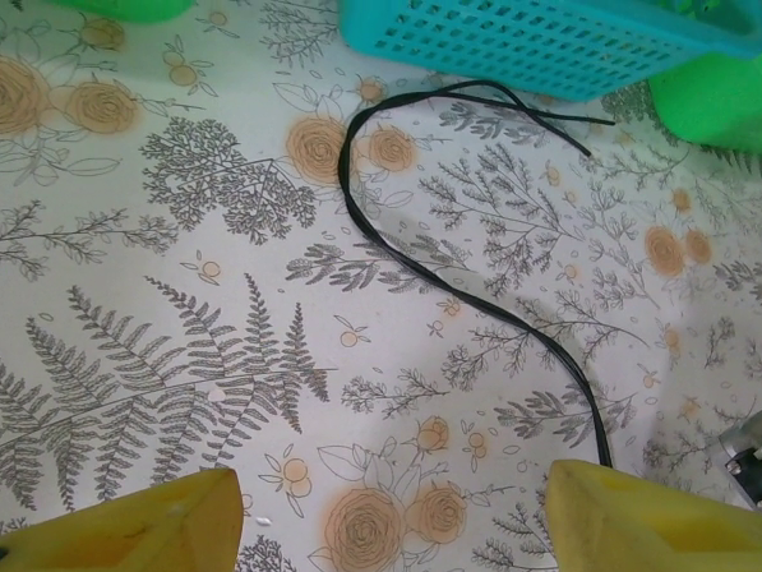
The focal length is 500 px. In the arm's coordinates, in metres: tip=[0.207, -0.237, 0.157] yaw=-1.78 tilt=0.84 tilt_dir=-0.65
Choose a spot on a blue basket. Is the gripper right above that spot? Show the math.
Blue basket: pixel (568, 50)
Going straight down, the gripper lands at: (253, 471)
Gap right in the picture ≈ 0.151 m
Gap up in the picture ≈ 0.225 m
Picture right, in the arm's axes = (cos(yaw), sin(yaw)) = (cos(-1.78), sin(-1.78)) = (-0.208, -0.978)
Picture up, in the arm's axes = (-sin(yaw), cos(yaw)) = (0.978, -0.208)
Move = gap right × picture right + gap up × picture up = 0.151 × (-0.208, -0.978) + 0.225 × (0.978, -0.208) = (0.189, -0.194) m
New position = tip + move = (0.207, -0.237) + (0.189, -0.194) = (0.396, -0.431) m
Distance to move = √(0.189² + (-0.194)²) = 0.271 m
Lined up (within 0.02 m)? 0.271 ≥ 0.02, so no
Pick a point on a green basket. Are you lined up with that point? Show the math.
Green basket: pixel (719, 101)
Going straight down, the gripper lands at: (253, 471)
Gap right in the picture ≈ 0.292 m
Gap up in the picture ≈ 0.238 m
Picture right, in the arm's axes = (cos(yaw), sin(yaw)) = (cos(-1.78), sin(-1.78)) = (-0.208, -0.978)
Picture up, in the arm's axes = (-sin(yaw), cos(yaw)) = (0.978, -0.208)
Move = gap right × picture right + gap up × picture up = 0.292 × (-0.208, -0.978) + 0.238 × (0.978, -0.208) = (0.172, -0.335) m
New position = tip + move = (0.207, -0.237) + (0.172, -0.335) = (0.379, -0.572) m
Distance to move = √(0.172² + (-0.335)²) = 0.377 m
Lined up (within 0.02 m)? 0.377 ≥ 0.02, so no
